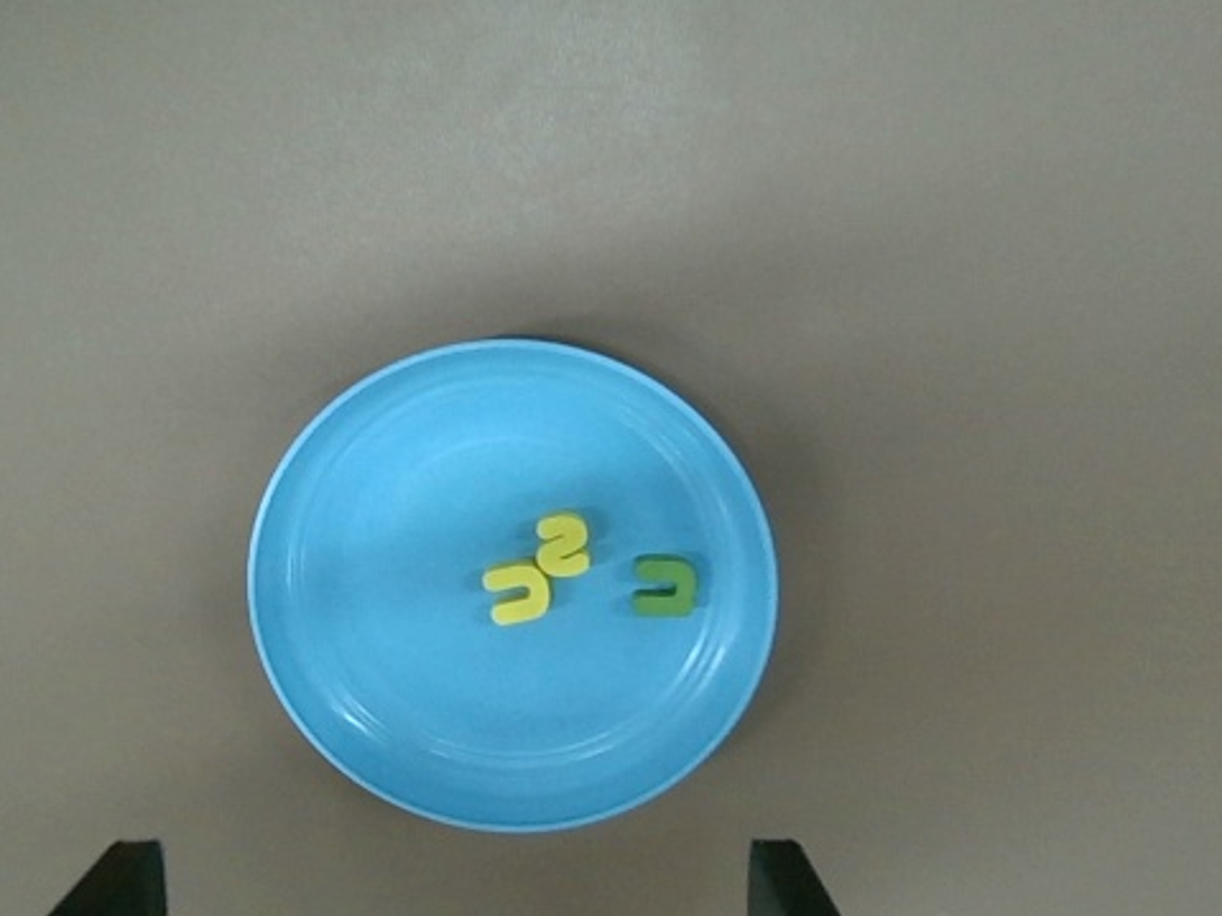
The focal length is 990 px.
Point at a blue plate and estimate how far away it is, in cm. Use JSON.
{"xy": [552, 720], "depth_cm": 40.1}
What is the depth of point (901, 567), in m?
0.385
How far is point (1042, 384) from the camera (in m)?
0.364
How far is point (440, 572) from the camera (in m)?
0.388
